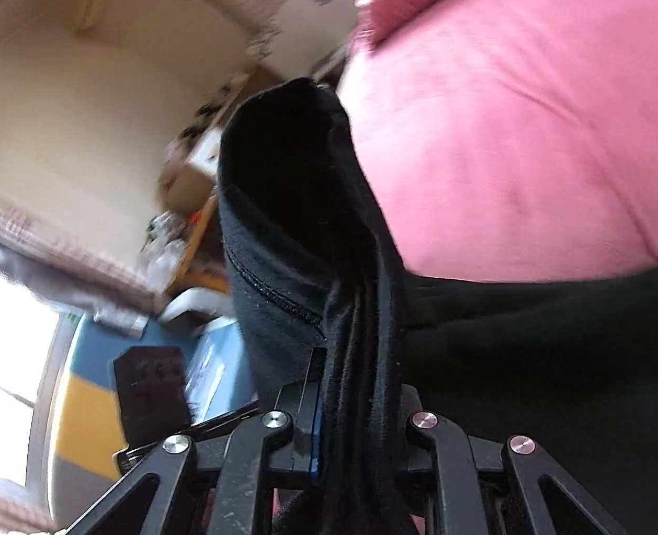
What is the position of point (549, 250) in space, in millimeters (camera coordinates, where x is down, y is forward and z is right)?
(-14, 220, 181)

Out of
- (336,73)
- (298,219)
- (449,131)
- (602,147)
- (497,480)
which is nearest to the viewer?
(497,480)

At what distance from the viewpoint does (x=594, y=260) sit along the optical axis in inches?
7.31

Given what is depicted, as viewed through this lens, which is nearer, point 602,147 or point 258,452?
point 258,452

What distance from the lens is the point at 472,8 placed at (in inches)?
20.26

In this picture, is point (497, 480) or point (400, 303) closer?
point (497, 480)

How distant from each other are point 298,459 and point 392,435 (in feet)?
0.084

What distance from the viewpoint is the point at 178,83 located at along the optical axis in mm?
1979

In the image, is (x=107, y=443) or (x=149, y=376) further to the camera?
(x=107, y=443)

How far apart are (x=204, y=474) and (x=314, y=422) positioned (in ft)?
0.110

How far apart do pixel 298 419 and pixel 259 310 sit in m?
0.054

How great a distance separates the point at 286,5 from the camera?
4.489ft

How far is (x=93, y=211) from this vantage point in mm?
1401

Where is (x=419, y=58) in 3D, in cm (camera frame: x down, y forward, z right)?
(-45.9, 57.8, 19.2)

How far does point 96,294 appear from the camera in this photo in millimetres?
1178

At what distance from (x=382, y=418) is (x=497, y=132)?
0.361 meters

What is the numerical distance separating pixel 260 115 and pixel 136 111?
228.7cm

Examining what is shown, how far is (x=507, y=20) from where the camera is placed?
39.1 cm

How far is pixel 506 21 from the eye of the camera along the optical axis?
0.391 m

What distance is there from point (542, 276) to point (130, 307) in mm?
1521

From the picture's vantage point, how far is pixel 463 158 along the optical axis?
0.349 meters

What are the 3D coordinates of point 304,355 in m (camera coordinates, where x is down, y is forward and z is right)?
(0.034, 0.122, -0.010)

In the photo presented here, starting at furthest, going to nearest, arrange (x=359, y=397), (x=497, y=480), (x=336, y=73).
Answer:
(x=336, y=73), (x=359, y=397), (x=497, y=480)
